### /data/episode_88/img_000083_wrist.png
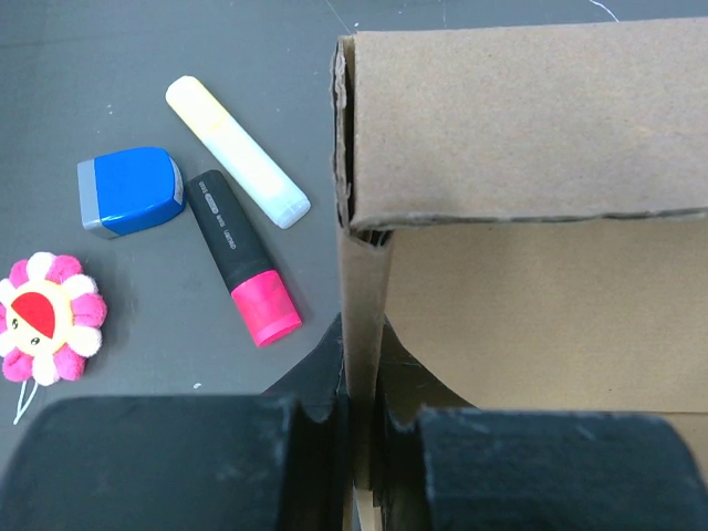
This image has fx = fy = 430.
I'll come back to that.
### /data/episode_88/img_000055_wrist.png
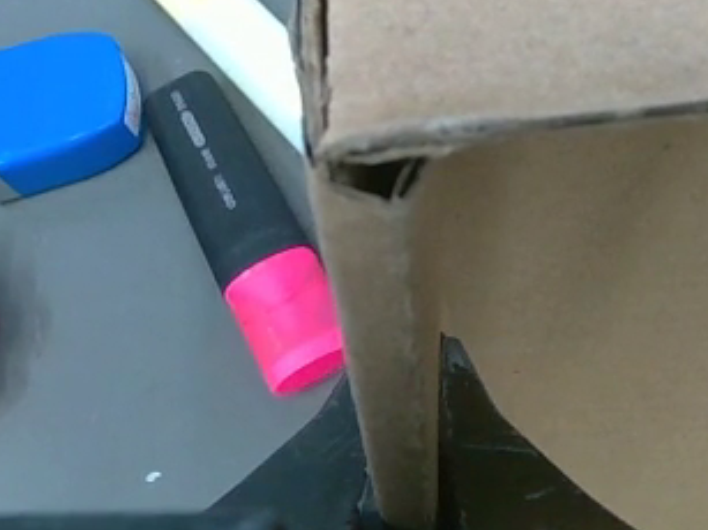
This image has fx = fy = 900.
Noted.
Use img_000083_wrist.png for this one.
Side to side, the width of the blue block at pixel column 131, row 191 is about 5.5 cm.
